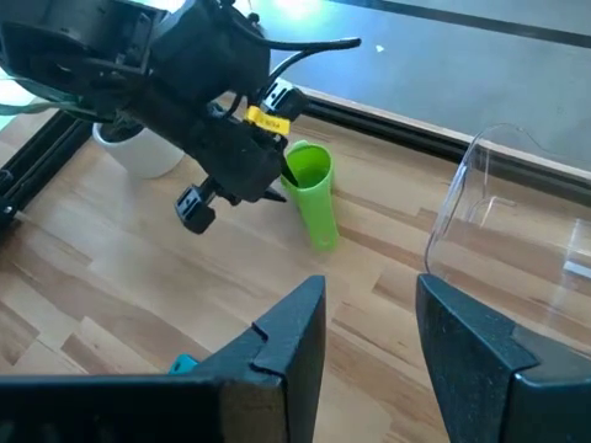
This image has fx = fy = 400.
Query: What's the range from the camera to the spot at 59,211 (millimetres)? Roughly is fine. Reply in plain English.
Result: Somewhere near 603 mm.
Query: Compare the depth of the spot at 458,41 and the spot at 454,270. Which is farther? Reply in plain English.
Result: I'd go with the spot at 458,41.
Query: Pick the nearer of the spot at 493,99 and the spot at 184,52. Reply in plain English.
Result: The spot at 184,52 is nearer.
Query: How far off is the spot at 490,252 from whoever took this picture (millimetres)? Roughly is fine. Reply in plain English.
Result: Roughly 395 mm from the viewpoint.
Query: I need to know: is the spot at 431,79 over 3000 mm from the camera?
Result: no
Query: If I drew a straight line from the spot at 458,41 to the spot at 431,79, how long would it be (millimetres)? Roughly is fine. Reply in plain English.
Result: approx 253 mm
